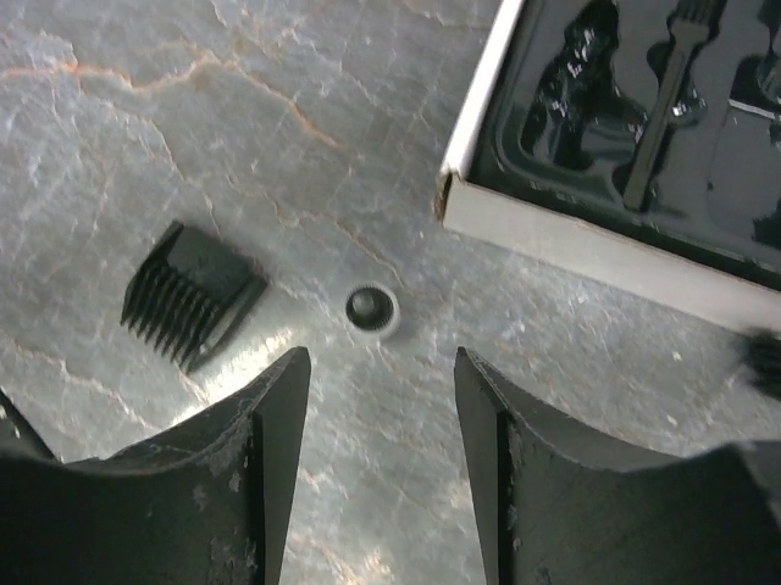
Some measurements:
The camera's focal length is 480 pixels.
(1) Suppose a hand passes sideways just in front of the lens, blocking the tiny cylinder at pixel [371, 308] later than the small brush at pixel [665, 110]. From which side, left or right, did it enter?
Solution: right
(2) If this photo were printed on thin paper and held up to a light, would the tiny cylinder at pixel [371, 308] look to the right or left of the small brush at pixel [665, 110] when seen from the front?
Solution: left
